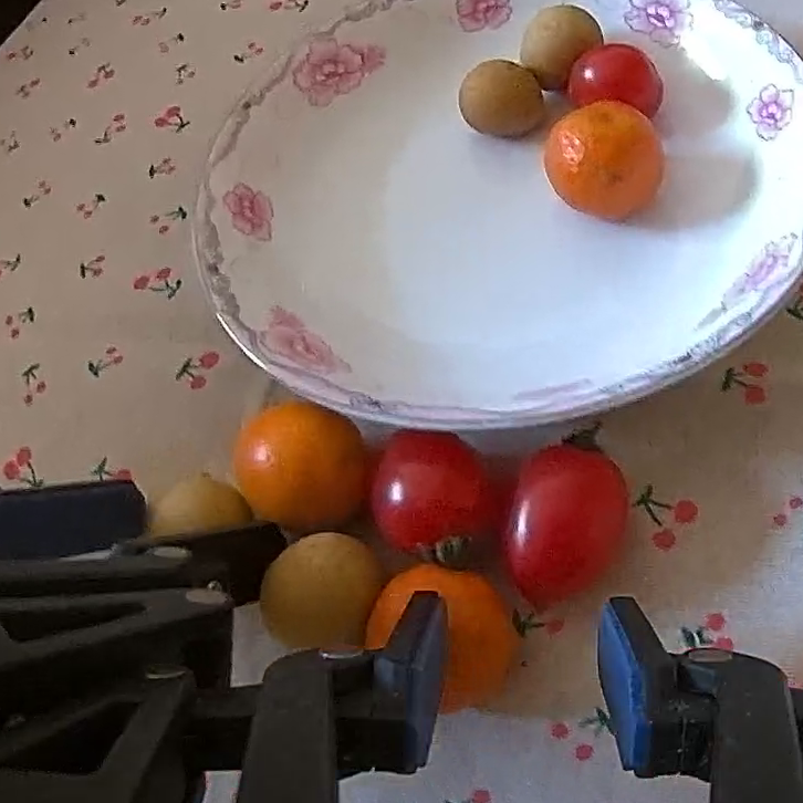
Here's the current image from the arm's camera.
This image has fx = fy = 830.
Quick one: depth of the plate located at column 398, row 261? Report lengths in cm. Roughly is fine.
24
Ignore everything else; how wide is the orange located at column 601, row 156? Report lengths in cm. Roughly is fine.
3
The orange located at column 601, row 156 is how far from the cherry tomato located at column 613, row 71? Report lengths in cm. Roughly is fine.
4
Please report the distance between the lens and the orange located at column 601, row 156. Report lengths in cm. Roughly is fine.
21
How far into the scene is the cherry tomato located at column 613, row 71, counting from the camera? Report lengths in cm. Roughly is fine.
23
